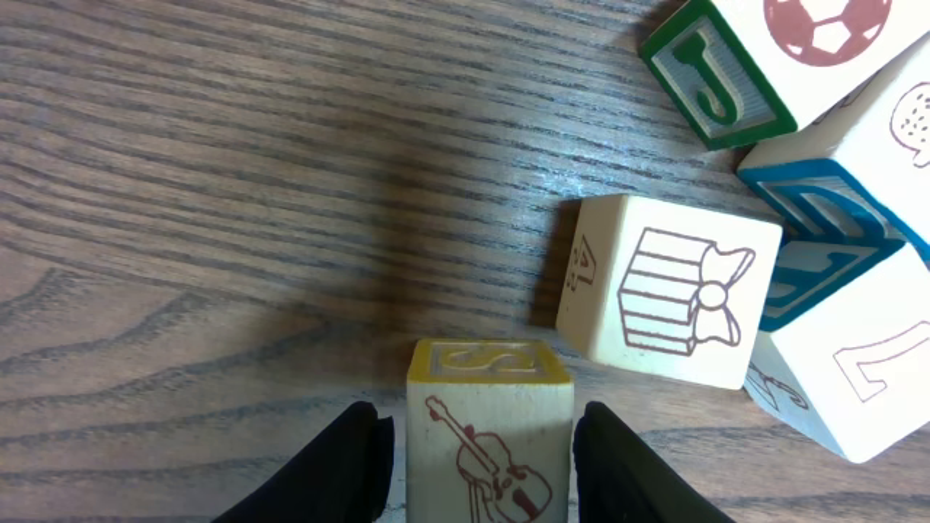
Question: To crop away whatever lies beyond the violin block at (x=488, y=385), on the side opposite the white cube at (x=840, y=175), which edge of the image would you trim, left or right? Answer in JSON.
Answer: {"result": "left"}

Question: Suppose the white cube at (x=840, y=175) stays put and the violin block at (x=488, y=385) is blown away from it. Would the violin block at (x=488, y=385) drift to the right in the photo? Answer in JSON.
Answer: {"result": "no"}

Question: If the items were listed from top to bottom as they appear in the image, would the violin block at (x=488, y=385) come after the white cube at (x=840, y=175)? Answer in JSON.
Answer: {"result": "yes"}

